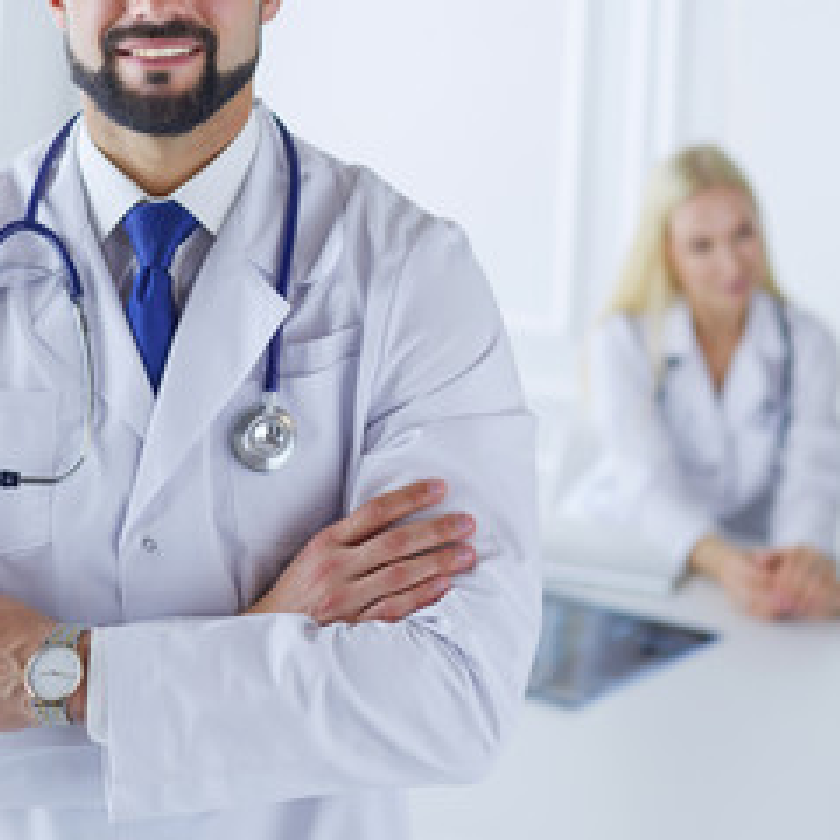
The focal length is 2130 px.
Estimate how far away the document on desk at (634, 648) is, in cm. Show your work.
Edges: (543, 597), (717, 640)
Real size ≈ 20.2 cm
Size in pixels = √((717 - 543)² + (640 - 597)²) = 179 px
Distance from the camera = focal length × real size / size in pixels = 2130 × 20.2 / 179 = 240.4 cm
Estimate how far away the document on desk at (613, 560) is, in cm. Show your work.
Edges: (541, 548), (684, 567)
Real size ≈ 18.2 cm
Size in pixels = √((684 - 541)² + (567 - 548)²) = 144 px
Distance from the camera = focal length × real size / size in pixels = 2130 × 18.2 / 144 = 269.2 cm
